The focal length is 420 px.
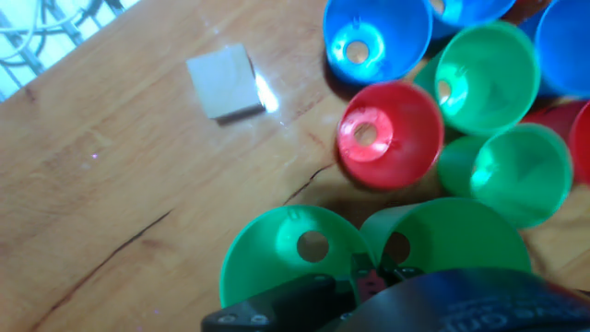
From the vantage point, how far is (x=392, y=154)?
388mm

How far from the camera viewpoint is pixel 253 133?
0.390m

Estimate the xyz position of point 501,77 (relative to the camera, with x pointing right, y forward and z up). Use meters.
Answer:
(0.164, 0.342, 0.074)

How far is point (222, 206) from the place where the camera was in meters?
0.396

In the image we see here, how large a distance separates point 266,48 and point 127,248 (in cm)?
22.9

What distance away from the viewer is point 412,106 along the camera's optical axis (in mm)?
339

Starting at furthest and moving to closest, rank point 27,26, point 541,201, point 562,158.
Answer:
point 27,26, point 541,201, point 562,158

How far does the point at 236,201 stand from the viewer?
39.7 centimetres

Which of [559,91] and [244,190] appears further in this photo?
[244,190]

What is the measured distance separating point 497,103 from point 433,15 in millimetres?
98

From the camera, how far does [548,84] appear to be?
308mm

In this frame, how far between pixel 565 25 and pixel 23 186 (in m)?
0.497

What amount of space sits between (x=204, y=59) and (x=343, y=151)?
0.136 meters

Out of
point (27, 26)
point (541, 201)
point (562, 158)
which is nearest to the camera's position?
point (562, 158)

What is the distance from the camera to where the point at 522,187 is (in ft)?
1.169

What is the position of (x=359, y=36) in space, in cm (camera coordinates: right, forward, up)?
(5.4, 38.5, 12.1)

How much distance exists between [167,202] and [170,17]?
0.168 meters

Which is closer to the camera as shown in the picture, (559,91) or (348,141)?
(559,91)

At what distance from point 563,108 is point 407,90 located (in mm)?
130

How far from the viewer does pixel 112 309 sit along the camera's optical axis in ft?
1.320

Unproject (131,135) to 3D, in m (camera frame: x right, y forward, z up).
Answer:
(-0.156, 0.385, 0.030)

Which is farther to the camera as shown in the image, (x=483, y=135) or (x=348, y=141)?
(x=348, y=141)

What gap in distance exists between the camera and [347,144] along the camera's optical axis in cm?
39.3
